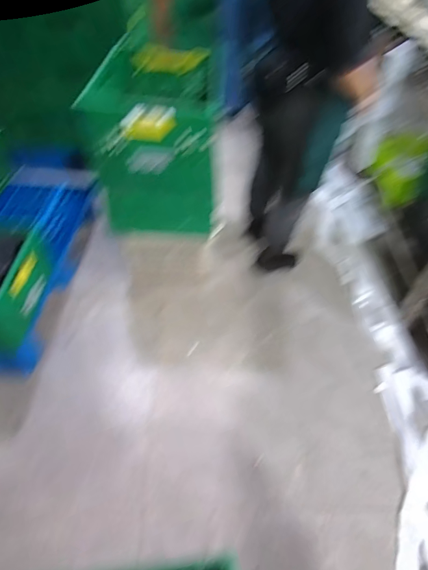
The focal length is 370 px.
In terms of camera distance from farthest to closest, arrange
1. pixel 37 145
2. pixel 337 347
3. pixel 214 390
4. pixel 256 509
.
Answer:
pixel 37 145, pixel 337 347, pixel 214 390, pixel 256 509

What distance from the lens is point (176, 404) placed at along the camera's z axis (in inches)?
50.31

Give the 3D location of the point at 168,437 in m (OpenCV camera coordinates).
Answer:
(-0.150, 0.506, 1.202)

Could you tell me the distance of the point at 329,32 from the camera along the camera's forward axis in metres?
1.064

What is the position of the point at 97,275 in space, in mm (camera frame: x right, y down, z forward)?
(-520, -41, 1656)

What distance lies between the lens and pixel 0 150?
6.307ft

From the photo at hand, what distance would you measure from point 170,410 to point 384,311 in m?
0.976

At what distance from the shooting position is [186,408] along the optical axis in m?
1.260

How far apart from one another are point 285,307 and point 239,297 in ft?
0.672

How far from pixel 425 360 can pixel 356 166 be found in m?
1.162

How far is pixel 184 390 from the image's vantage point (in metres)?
1.307

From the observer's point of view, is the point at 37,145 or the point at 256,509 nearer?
the point at 256,509

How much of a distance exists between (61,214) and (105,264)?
0.289m

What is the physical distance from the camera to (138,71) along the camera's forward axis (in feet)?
4.875

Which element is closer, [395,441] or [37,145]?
[395,441]

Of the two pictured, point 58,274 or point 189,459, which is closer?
point 189,459

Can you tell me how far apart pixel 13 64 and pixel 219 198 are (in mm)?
1316

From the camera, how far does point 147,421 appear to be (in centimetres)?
124.4

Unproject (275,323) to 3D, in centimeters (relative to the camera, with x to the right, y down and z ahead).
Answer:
(25.7, 16.4, 150.7)

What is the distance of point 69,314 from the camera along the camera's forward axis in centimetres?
151.2

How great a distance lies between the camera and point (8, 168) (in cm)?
193.0

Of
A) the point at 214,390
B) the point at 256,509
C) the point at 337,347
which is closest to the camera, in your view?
the point at 256,509

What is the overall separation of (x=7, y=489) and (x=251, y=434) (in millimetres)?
745
